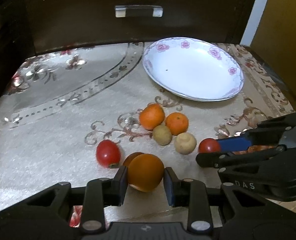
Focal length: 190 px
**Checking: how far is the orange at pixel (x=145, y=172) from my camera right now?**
0.14 m

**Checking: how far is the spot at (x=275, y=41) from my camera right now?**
0.69 m

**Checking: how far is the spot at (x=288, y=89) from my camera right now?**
0.67 m

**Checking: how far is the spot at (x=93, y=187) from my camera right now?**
0.09 m

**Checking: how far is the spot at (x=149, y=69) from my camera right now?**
0.29 m

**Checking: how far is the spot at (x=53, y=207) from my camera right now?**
0.07 m

